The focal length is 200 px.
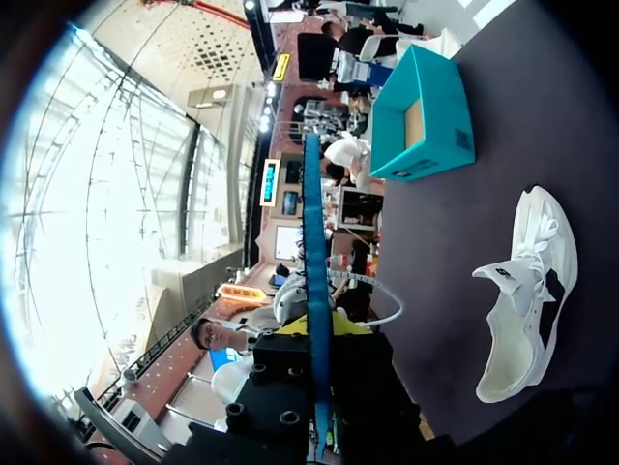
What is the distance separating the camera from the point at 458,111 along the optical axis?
30.4cm

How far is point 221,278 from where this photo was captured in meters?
5.817

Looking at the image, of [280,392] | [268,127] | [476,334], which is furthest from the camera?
[268,127]

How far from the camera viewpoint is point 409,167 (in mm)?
479

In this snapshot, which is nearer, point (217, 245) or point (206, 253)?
point (206, 253)

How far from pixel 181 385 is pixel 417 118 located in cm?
370.6

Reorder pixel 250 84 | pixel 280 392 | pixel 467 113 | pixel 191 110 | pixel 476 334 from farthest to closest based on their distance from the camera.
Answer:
pixel 250 84, pixel 191 110, pixel 467 113, pixel 476 334, pixel 280 392

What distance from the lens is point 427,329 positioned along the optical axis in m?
0.457

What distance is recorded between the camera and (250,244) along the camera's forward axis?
23.028ft

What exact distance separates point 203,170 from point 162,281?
3358mm

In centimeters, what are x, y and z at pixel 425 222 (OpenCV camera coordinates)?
(29.8, -4.7, 54.4)

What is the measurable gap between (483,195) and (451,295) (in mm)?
235

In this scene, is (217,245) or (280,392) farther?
(217,245)

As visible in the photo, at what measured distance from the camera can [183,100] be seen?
3.808 m

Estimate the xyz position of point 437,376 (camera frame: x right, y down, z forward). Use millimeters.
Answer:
(281, 340, 358)

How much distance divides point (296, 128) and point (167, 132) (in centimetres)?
398.9

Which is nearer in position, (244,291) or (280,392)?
(280,392)

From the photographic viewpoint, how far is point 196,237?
16.936 ft

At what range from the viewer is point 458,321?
346 millimetres

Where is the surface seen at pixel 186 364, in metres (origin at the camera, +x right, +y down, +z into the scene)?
(-2.266, 2.084, 2.301)

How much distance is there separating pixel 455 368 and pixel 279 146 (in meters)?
6.988

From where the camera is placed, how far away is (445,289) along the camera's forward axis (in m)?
0.418

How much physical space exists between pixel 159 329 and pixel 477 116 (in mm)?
5461
